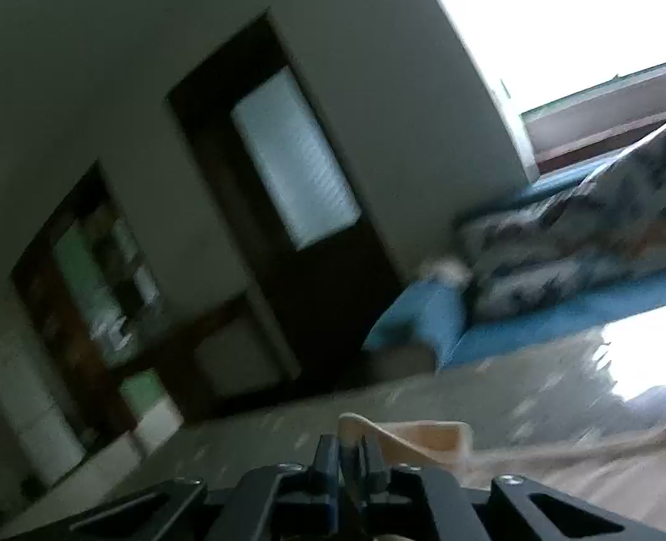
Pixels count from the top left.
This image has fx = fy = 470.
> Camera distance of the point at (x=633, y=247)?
Roughly 1.435 metres
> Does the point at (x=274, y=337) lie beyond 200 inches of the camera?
No
